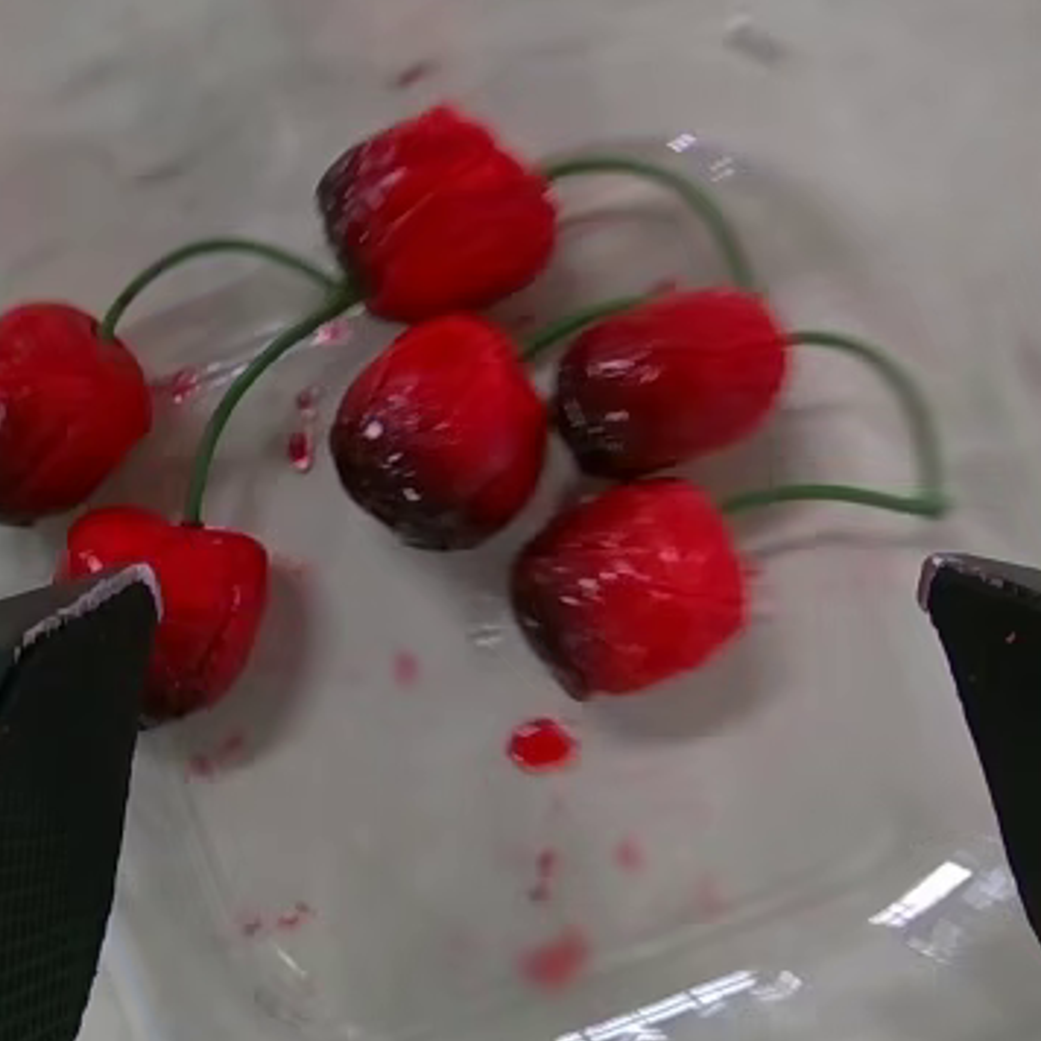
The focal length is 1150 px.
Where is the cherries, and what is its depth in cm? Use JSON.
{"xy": [443, 428], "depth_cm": 14.6}
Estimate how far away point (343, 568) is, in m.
0.168
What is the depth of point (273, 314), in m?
0.171
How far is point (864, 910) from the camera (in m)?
0.156
